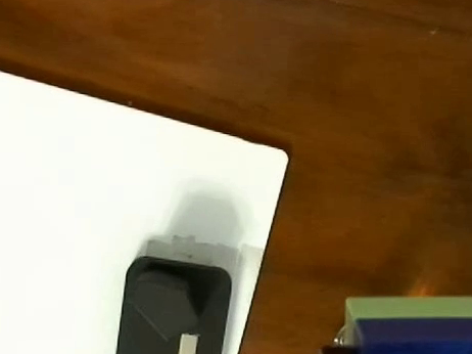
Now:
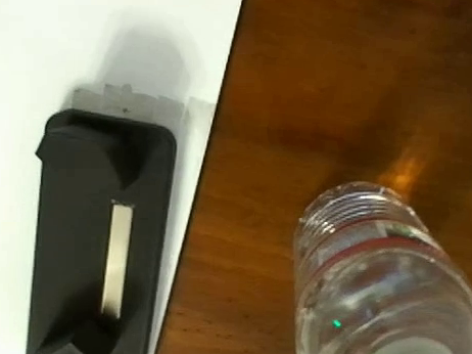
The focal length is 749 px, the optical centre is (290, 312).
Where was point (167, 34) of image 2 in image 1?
[224, 196]
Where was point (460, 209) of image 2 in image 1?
hidden
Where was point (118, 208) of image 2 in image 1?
[185, 336]
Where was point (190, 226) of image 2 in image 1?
[242, 348]
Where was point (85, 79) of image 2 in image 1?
[156, 232]
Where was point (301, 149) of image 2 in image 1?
[333, 283]
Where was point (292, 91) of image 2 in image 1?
[325, 237]
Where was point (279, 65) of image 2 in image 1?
[314, 217]
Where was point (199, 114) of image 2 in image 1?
[250, 257]
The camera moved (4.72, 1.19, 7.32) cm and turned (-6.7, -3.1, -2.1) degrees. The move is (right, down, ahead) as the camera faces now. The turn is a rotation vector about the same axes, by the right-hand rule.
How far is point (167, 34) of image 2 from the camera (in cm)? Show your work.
Match in image 1: (224, 196)
Lens distortion: small
Without the rotation = (224, 196) rotated by (6.7, 3.1, 2.1) degrees = (270, 103)
Parallax in x = 270 − 167 = 103 px
Pixels from centre = 270 − 290 = -20 px
Depth = (focal length × move right − pixels from centre × move ahead) / parallax = (749 × 4.72 − (-20) × 7.32) / 103 = (3535.28 − (-146.4)) / 103 = 3681.68 / 103 = 35.7 cm
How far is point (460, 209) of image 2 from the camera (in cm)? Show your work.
Match in image 1: hidden, so can't triangulate
Depth ≈ 38.9 cm
